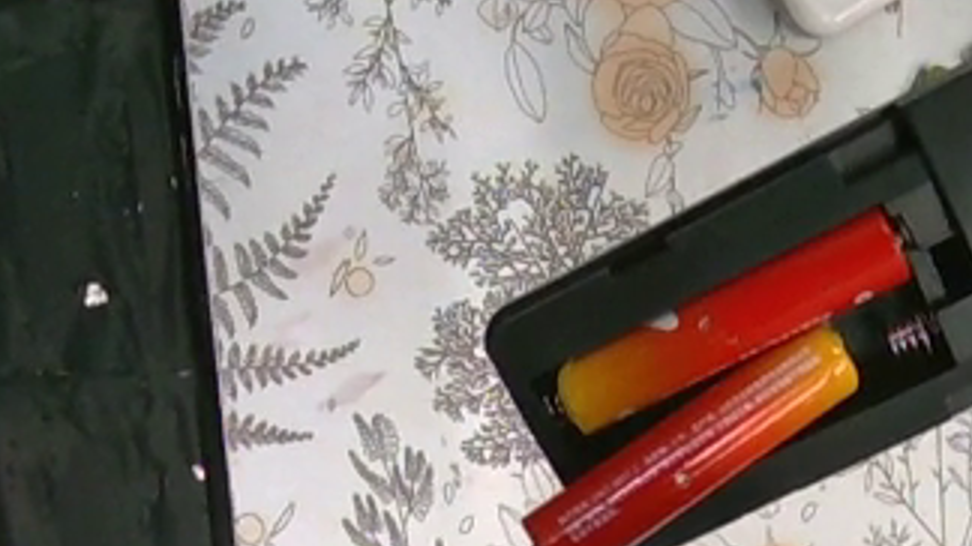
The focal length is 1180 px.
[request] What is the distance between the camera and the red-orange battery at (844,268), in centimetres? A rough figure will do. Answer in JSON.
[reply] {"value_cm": 13}
